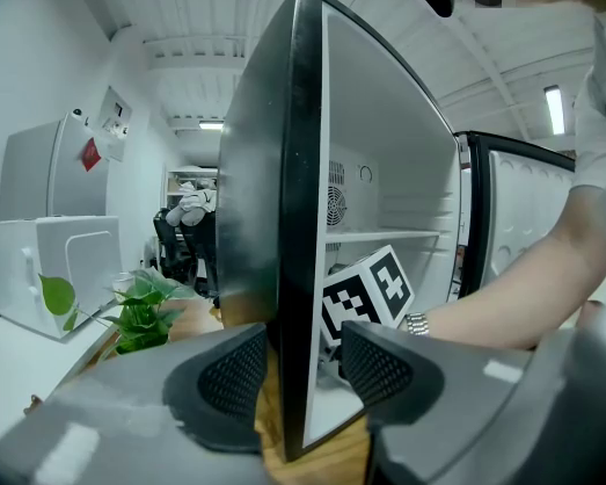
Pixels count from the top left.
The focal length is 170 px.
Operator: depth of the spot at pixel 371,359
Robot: approximately 7 cm
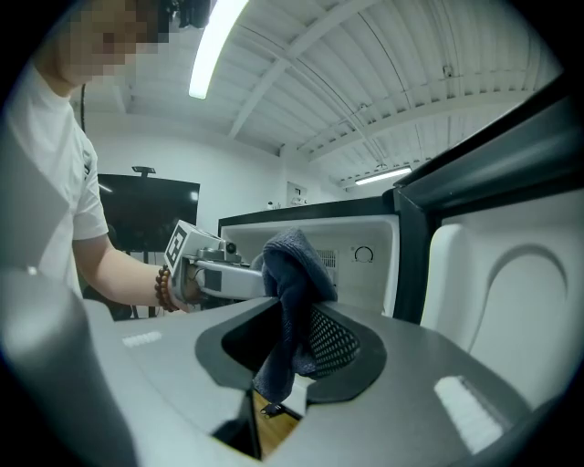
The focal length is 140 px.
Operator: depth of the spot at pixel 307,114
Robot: approximately 164 cm
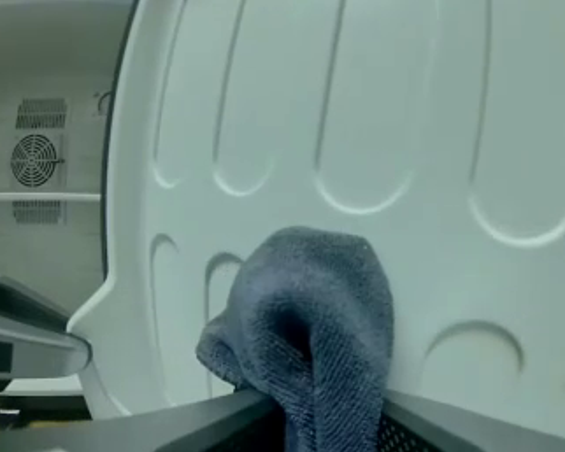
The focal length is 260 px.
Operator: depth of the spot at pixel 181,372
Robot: approximately 18 cm
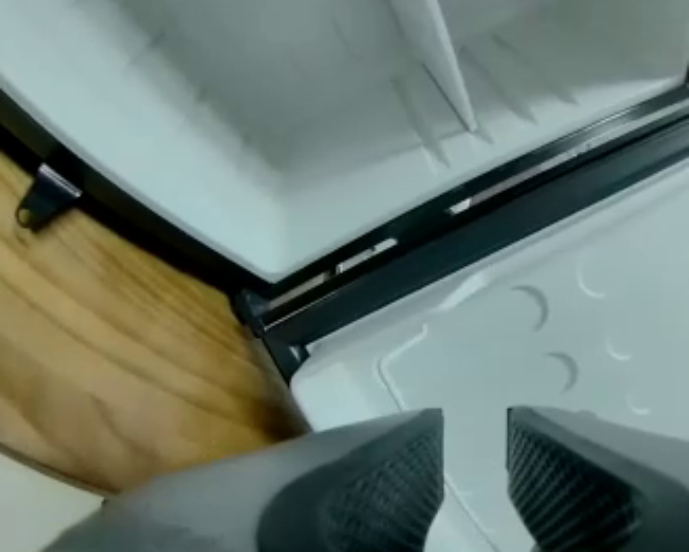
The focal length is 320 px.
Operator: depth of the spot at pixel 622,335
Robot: approximately 18 cm
